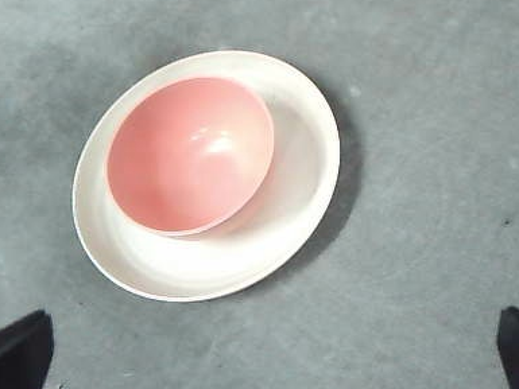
For grasp planning, which is the physically smaller object: the bowl at pixel [190, 154] or the plate at pixel [220, 261]?
the bowl

To move the plate at pixel [220, 261] onto the spot where the bowl at pixel [190, 154] is, which way and how far in camera left/right, up/down and forward/back? (in mm)
left by 26 mm, up by 76 mm, forward by 40 mm

